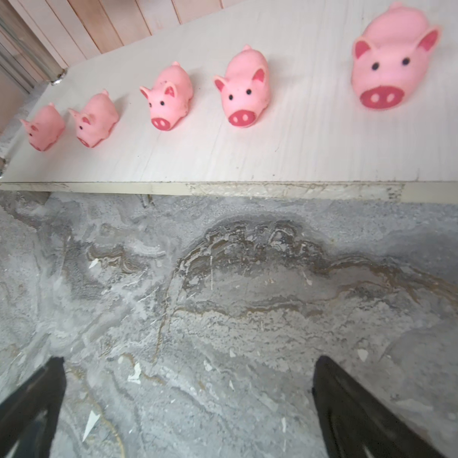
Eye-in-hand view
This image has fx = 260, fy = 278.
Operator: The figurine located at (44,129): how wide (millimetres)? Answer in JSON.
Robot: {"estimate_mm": 42}
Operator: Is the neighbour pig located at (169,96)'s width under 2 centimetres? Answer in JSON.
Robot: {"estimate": false}
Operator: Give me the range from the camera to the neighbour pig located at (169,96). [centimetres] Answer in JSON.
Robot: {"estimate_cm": 19.3}
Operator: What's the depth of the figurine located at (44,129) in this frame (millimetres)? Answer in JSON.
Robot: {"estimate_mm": 287}
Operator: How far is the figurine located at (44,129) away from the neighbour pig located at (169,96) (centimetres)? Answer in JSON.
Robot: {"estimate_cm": 17.6}
